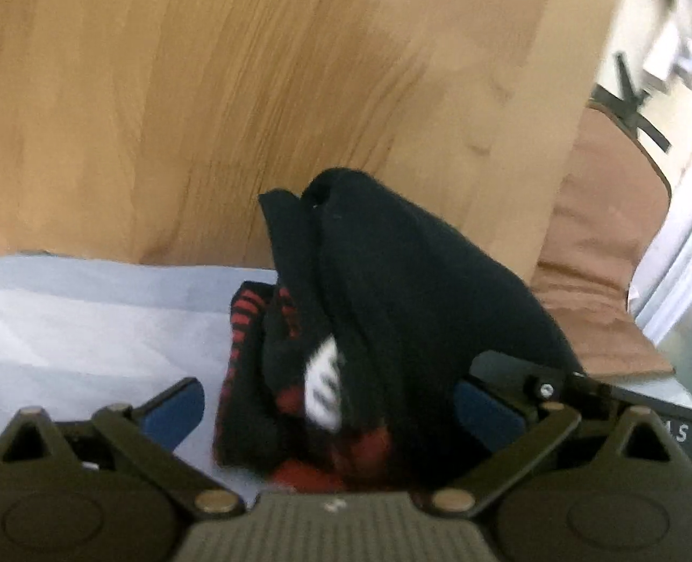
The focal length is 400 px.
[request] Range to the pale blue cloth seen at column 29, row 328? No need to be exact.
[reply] 0.17m.
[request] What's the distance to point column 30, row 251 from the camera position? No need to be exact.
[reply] 0.21m.
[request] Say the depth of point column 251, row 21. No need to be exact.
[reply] 0.20m.
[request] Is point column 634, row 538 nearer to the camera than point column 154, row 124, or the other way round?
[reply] Point column 634, row 538.
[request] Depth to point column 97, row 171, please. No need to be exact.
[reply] 0.22m.
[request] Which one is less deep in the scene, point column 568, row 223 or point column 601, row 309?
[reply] Point column 568, row 223.
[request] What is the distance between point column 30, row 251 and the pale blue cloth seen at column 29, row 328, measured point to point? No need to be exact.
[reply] 0.08m.
